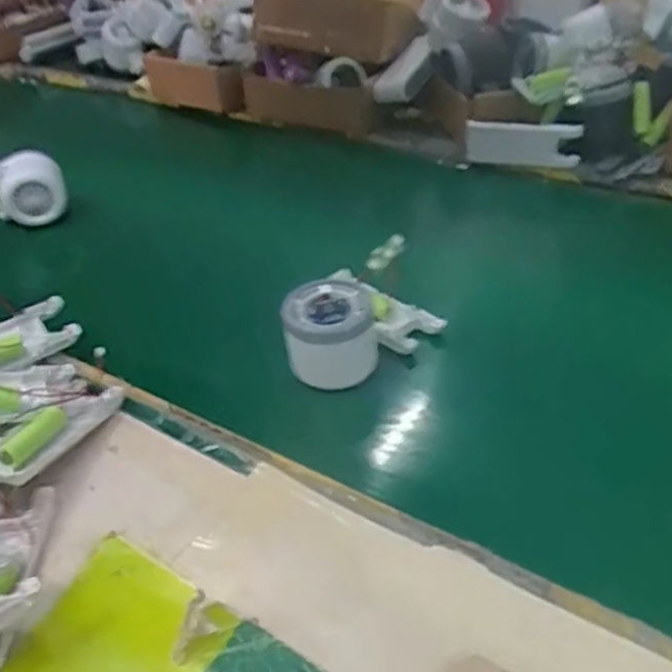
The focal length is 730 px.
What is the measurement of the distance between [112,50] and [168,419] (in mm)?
820

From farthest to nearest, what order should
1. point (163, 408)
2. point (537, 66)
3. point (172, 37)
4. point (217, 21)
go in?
point (172, 37) → point (217, 21) → point (537, 66) → point (163, 408)

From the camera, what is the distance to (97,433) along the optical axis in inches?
17.82

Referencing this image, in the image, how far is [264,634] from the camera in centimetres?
33.7

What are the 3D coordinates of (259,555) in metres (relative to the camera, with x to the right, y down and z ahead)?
(-0.040, 0.114, 0.379)

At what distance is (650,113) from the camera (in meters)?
0.68

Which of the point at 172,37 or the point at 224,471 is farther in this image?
the point at 172,37

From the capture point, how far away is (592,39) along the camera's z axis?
72.7 cm

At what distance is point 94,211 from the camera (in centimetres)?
76.7

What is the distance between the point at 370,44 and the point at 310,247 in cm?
26.7

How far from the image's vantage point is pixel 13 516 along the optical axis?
40.2cm

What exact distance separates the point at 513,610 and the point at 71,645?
21.0cm

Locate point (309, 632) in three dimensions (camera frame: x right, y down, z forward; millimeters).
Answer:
(-12, 139, 342)

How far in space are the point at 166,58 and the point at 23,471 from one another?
686 mm

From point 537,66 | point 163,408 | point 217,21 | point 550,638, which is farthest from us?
point 217,21

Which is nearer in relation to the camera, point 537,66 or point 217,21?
point 537,66

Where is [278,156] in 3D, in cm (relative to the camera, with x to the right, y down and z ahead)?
(-7.0, -21.9, 88.9)

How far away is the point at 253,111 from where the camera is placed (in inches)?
34.62

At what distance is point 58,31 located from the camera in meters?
1.19

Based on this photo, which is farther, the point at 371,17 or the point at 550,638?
the point at 371,17

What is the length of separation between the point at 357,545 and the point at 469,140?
0.46 meters

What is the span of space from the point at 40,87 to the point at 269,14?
1.755 ft

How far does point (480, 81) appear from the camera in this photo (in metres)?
0.76
